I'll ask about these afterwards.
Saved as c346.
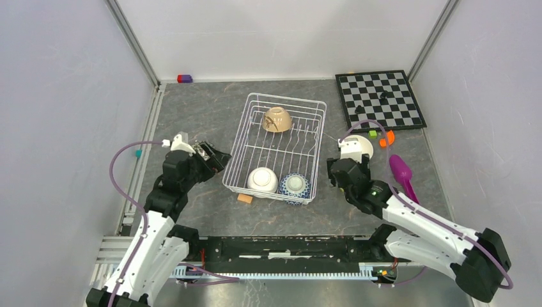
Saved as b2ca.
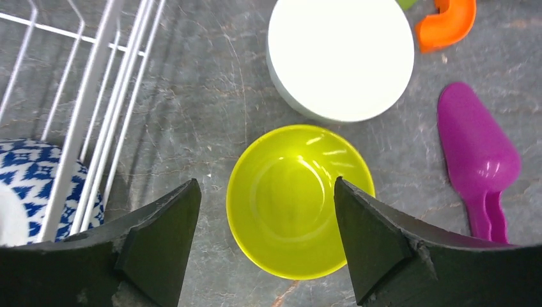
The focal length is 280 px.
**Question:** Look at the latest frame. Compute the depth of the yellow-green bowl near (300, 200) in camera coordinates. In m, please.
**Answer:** 0.243 m.

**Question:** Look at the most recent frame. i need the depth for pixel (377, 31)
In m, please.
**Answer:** 0.222 m.

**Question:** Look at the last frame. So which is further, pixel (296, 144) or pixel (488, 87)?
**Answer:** Pixel (488, 87).

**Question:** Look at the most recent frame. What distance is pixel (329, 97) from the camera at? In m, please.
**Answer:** 0.203 m.

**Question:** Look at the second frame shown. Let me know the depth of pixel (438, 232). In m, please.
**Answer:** 0.080 m.

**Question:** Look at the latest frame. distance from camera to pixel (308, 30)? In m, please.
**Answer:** 0.206 m.

